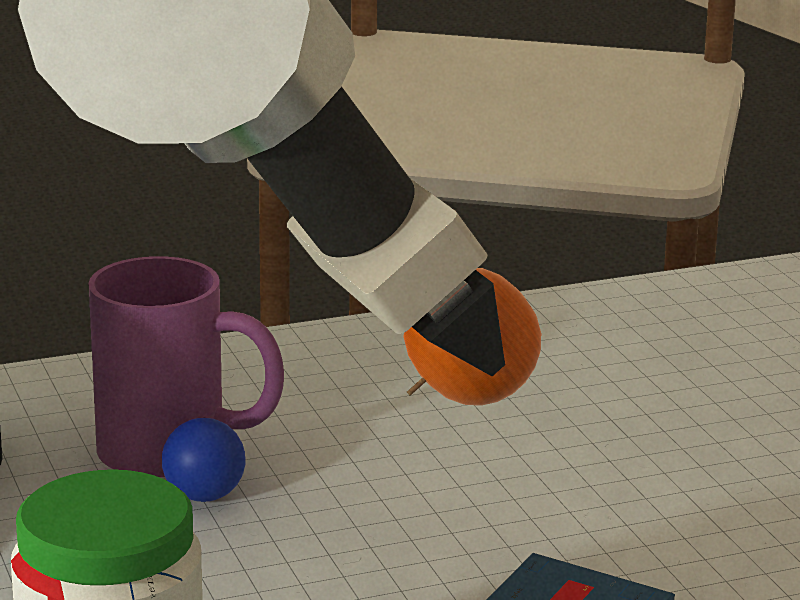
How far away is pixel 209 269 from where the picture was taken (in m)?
1.16

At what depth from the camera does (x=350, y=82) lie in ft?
7.26

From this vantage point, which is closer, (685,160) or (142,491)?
(142,491)

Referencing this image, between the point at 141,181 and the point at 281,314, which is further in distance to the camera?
the point at 141,181

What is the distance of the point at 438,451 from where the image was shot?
1.18 metres

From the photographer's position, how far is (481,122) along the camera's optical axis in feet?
6.91

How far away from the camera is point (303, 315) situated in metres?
2.81

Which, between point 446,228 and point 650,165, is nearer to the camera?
point 446,228

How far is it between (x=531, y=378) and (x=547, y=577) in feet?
0.88

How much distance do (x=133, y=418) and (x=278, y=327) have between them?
0.20 m

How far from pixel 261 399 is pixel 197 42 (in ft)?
1.15

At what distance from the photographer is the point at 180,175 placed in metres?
3.26

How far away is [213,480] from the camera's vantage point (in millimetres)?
1105

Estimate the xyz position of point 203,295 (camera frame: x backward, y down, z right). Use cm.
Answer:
(-112.6, -0.2, -10.1)

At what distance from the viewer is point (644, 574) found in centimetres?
106.8

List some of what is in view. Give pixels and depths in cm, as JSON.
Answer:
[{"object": "jar", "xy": [106, 540], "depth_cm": 83.0}]

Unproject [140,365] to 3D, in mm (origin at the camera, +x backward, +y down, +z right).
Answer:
(-1124, 34, -133)

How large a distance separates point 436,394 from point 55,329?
1.58 m
